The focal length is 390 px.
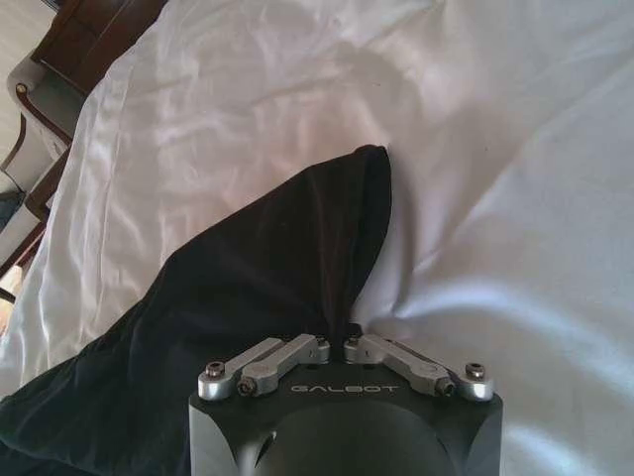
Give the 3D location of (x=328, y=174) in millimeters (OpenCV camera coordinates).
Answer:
(10, -43, 252)

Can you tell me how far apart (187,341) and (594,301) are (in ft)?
0.77

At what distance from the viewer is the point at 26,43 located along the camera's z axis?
9.361 feet

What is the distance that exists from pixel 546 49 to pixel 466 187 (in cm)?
8.3

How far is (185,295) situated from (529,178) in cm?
23.0

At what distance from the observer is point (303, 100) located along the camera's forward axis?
15.24 inches

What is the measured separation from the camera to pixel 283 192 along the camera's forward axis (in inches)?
10.77

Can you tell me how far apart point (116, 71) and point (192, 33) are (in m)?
0.55

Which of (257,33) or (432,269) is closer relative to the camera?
(432,269)

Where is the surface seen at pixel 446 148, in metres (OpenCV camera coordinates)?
(0.077, -0.053, 0.224)

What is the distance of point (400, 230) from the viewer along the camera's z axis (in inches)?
8.82

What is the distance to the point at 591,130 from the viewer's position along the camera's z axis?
0.553ft

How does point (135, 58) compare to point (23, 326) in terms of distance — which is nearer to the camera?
point (23, 326)

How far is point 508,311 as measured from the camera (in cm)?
16.5

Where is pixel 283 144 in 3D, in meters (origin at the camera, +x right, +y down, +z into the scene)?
(-0.027, -0.091, 0.368)

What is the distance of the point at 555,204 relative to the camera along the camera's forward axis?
0.550 ft

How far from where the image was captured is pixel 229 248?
277 mm

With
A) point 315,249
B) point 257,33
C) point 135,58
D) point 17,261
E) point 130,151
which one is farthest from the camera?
point 17,261

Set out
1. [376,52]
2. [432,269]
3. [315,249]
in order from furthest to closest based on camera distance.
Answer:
1. [376,52]
2. [315,249]
3. [432,269]

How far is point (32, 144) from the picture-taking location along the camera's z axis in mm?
3151

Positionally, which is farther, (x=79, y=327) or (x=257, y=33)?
(x=257, y=33)

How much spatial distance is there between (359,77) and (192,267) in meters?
0.21

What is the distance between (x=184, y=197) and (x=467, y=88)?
1.056 ft
